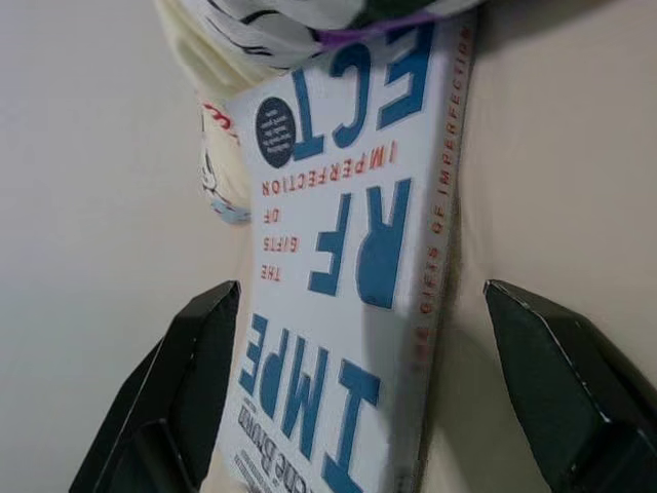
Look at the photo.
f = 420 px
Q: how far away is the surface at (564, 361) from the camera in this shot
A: roughly 7.2 cm
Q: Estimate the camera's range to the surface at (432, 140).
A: roughly 12.0 cm
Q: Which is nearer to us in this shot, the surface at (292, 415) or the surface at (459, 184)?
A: the surface at (459, 184)
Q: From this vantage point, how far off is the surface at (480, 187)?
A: roughly 11.6 cm
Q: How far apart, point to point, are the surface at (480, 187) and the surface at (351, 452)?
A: roughly 8.6 cm
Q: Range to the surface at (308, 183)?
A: roughly 18.2 cm
